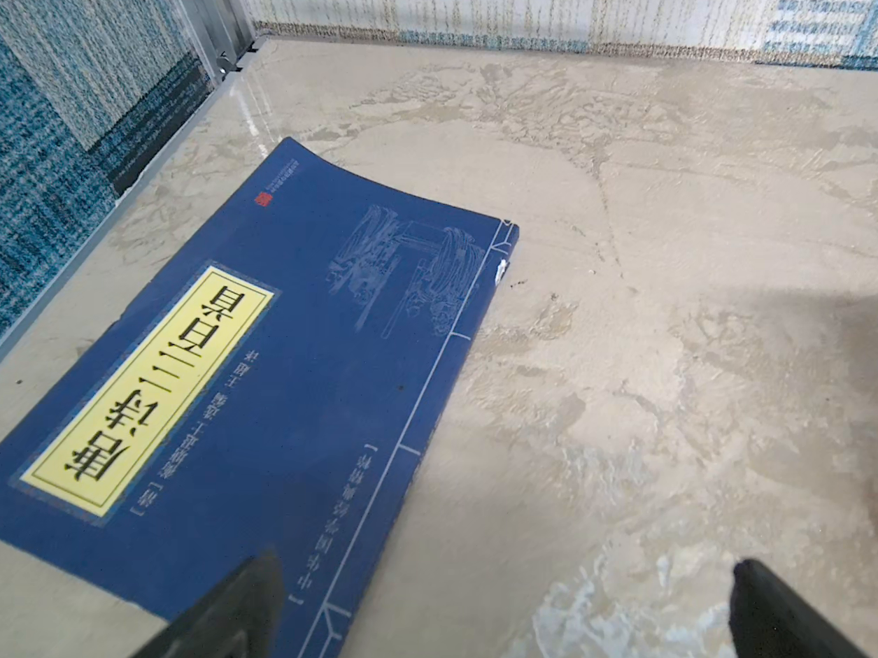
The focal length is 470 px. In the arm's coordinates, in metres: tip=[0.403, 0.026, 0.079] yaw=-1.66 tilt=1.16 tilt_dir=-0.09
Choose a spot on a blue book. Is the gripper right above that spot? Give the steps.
Blue book: at (233, 431)
Going straight down, the gripper lands at: (504, 642)
Gap right in the picture ~ -0.097 m
Gap up in the picture ~ 0.059 m
Picture right, in the arm's axes = (cos(yaw), sin(yaw)) = (cos(-1.66), sin(-1.66)) = (-0.089, -0.996)
Picture up, in the arm's axes = (-sin(yaw), cos(yaw)) = (0.996, -0.089)
Move = gap right * picture right + gap up * picture up = -0.097 * (-0.089, -0.996) + 0.059 * (0.996, -0.089) = (0.067, 0.091) m
Target = tip + move = (0.403, 0.026) + (0.067, 0.091) = (0.470, 0.117) m
Distance to move = sqrt(0.067**2 + 0.091**2) = 0.113 m
Lined up (within 0.02 m)? 0.113 >= 0.02, so no
